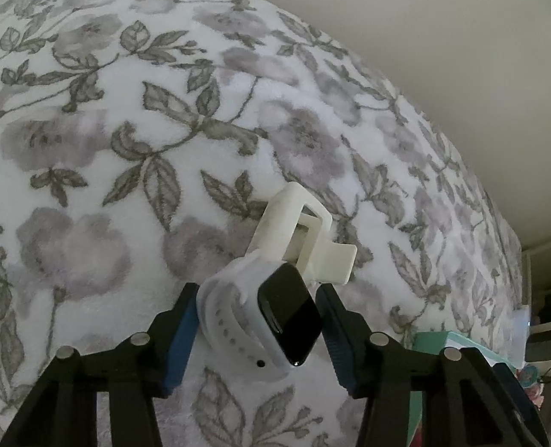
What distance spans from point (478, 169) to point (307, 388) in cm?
46.1

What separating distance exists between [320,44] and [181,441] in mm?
364

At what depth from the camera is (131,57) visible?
0.145 meters

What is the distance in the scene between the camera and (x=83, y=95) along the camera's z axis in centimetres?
12.2

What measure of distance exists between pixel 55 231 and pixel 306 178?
15.4 cm

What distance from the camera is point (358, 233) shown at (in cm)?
17.6

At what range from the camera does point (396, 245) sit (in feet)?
0.625

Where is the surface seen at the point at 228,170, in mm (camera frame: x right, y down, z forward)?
(-27, -31, 150)

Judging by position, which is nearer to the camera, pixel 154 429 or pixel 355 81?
pixel 154 429

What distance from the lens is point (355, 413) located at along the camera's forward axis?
138 millimetres

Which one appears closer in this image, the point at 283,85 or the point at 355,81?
the point at 283,85

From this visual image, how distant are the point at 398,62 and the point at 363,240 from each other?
0.918 ft

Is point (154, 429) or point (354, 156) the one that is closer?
point (154, 429)

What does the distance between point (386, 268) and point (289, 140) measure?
0.115m

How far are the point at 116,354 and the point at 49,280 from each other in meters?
0.071

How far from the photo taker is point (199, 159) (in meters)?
0.144

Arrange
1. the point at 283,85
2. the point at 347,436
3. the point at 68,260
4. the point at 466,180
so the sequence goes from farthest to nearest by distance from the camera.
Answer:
the point at 466,180, the point at 283,85, the point at 347,436, the point at 68,260

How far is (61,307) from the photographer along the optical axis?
91 millimetres

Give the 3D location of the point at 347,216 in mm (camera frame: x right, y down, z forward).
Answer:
(49, -5, 176)

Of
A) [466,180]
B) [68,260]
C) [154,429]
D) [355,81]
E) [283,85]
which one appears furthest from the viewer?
[466,180]

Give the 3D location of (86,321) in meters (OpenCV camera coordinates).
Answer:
(-0.089, 0.047, 0.095)

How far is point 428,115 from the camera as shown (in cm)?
30.4

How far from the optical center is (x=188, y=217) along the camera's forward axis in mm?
133
